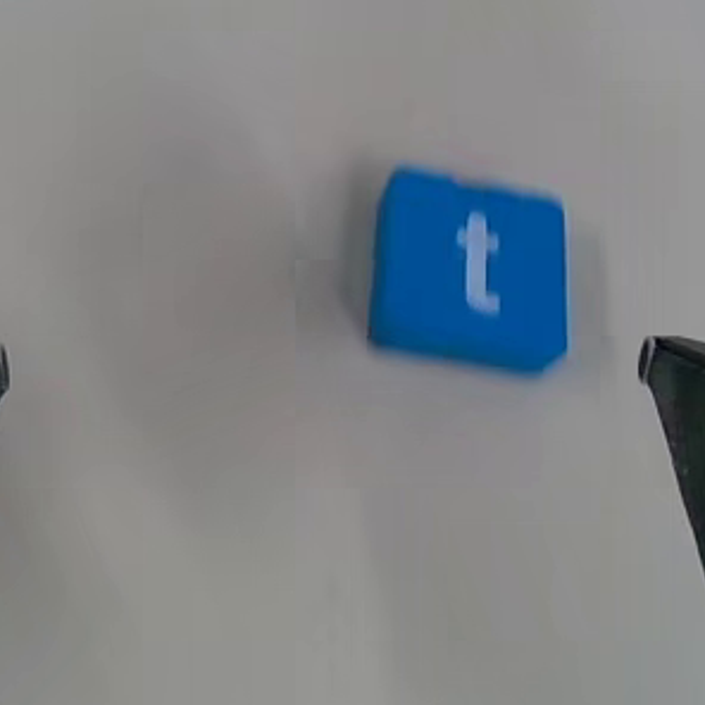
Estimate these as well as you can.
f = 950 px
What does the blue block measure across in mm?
35 millimetres
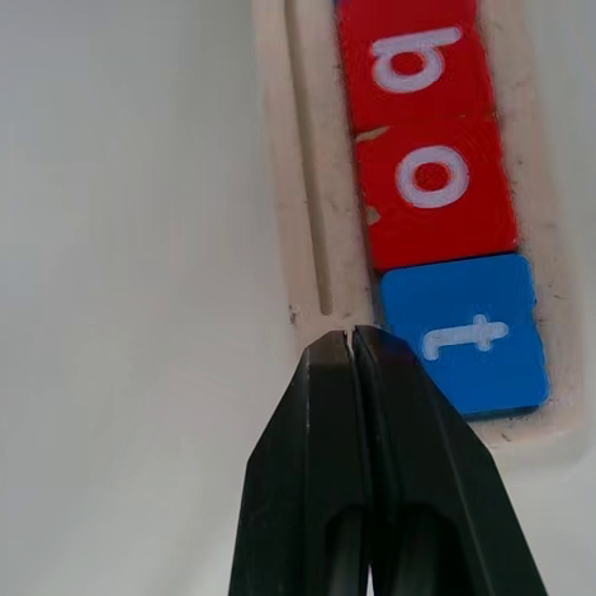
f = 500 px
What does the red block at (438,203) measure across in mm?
30 millimetres
